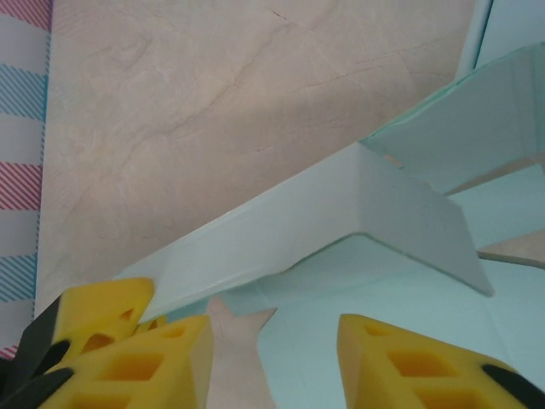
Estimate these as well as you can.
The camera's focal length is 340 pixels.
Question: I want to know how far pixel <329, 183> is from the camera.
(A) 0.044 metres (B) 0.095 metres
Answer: (B) 0.095 metres

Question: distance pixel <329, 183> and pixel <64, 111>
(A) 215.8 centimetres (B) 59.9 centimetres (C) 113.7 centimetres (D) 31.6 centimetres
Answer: (B) 59.9 centimetres

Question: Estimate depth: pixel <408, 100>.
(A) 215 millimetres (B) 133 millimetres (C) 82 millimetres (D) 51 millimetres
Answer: (A) 215 millimetres

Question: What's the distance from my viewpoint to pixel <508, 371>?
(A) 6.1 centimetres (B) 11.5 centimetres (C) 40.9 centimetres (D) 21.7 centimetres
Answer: (A) 6.1 centimetres

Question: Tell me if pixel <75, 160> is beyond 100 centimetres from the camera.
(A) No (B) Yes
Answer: (A) No

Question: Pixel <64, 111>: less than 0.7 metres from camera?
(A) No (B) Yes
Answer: (B) Yes

